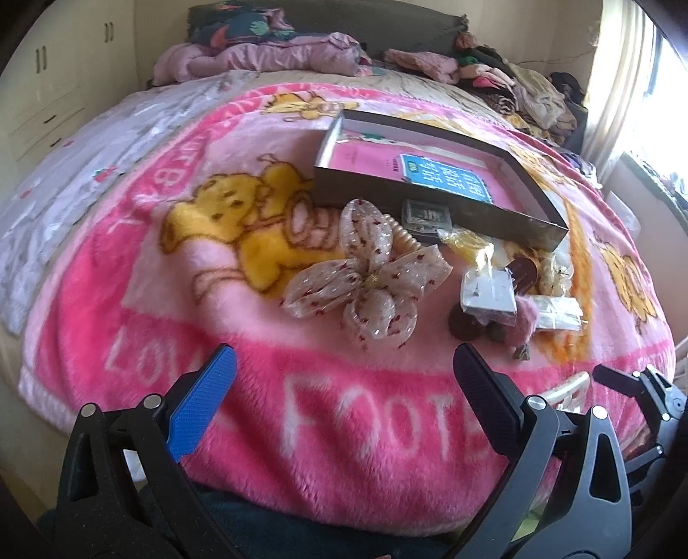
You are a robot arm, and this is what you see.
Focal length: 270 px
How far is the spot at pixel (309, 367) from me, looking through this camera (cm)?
15.0 centimeters
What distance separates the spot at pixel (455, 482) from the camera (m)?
0.122 meters
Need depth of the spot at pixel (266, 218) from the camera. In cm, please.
22.0 centimeters
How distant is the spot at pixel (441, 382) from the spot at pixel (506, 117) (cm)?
176.7 centimeters
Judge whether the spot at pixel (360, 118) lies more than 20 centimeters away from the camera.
yep
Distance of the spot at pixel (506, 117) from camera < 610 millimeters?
nope
